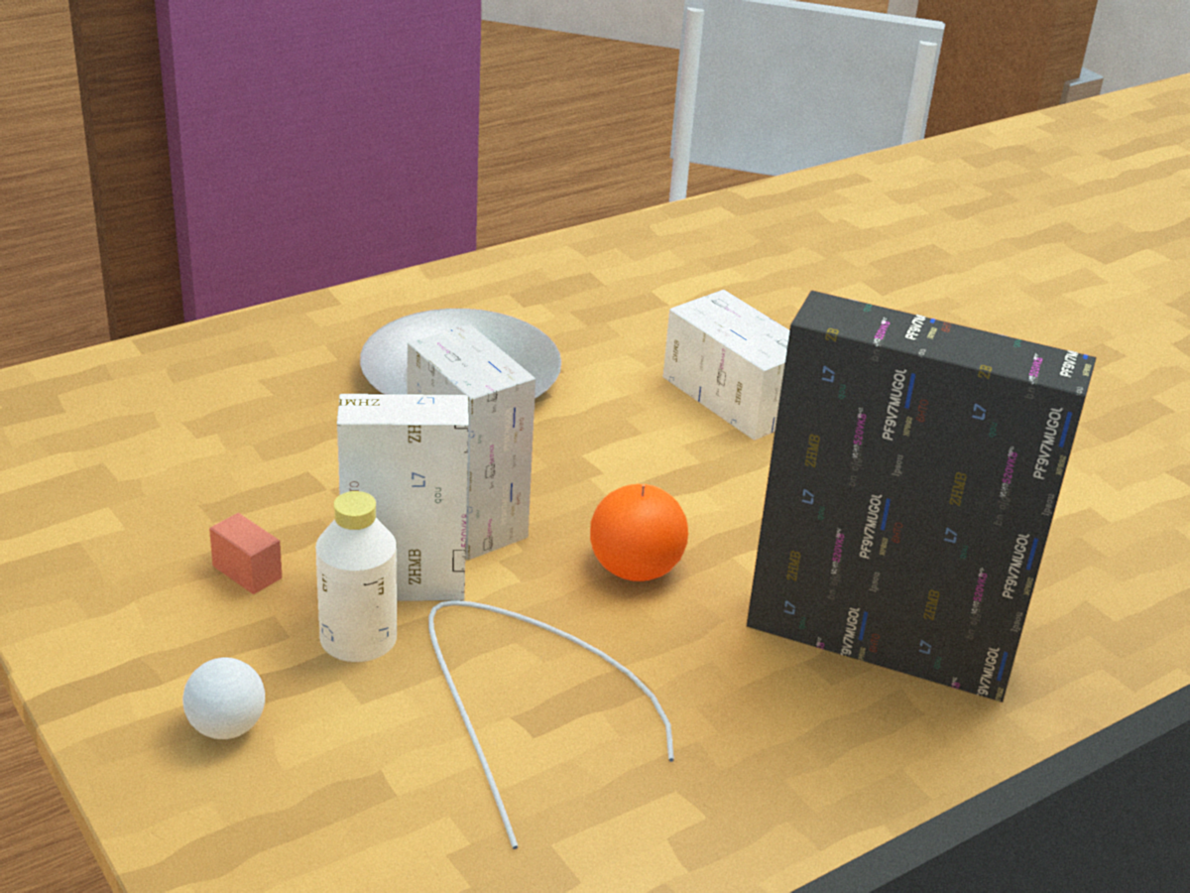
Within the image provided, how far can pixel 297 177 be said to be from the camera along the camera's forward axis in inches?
118.24

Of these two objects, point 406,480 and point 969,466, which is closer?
point 969,466

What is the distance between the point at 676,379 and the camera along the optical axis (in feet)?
5.234

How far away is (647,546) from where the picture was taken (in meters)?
1.306

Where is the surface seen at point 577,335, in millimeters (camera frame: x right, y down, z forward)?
(-18, -112, 1668)

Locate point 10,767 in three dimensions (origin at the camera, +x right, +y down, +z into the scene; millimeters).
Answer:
(-830, 456, 2349)

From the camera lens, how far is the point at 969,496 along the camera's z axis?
117.4cm

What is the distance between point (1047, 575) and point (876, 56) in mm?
1487

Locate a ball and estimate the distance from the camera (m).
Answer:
(223, 699), 1.143 m

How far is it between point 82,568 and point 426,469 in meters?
0.305

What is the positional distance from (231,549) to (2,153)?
300.5 centimetres

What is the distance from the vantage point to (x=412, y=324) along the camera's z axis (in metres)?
1.628

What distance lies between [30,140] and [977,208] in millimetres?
2805

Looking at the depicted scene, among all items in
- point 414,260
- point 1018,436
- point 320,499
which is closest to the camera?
point 1018,436

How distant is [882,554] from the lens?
4.026ft

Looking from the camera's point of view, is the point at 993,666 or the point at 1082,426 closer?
the point at 993,666

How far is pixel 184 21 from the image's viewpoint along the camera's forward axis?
2731 mm

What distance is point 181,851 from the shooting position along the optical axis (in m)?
1.091
